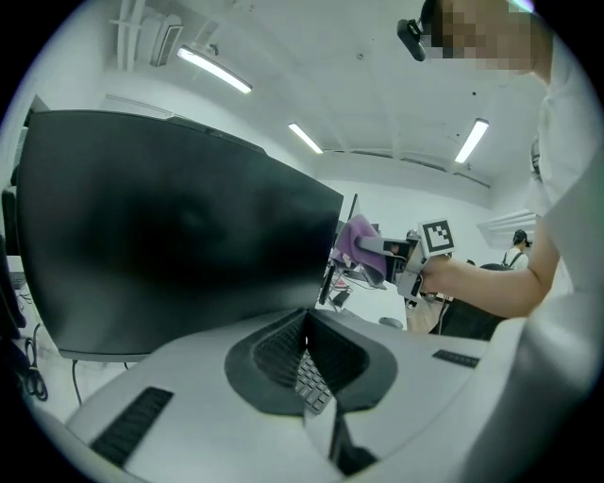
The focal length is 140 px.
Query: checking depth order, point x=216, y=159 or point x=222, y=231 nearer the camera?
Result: Point x=216, y=159
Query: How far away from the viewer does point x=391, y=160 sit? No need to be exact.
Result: 3.4m
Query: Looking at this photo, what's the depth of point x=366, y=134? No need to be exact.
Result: 3.0m
